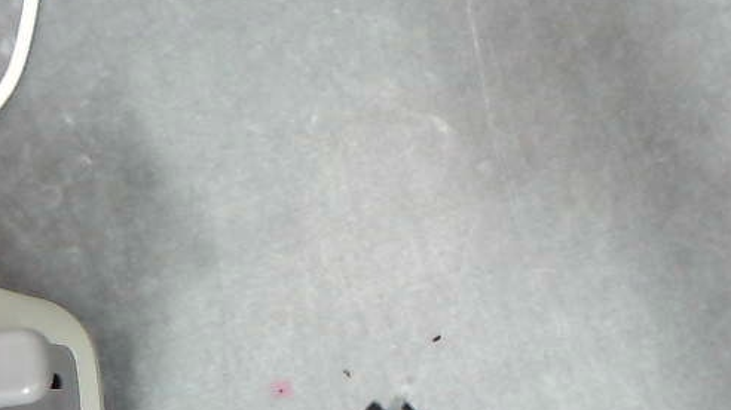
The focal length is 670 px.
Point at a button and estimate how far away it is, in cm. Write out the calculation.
Position in the image: (8, 366)
Edges: (5, 330), (5, 407)
Span in the image = 407 - 330 = 77 px
Actual span ≈ 2.7 cm
Depth = focal length × actual span / span in the image = 670 × 2.7 / 77 = 23.5 cm
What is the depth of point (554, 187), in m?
0.377
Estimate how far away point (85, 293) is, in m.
0.373
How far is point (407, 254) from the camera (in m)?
0.373
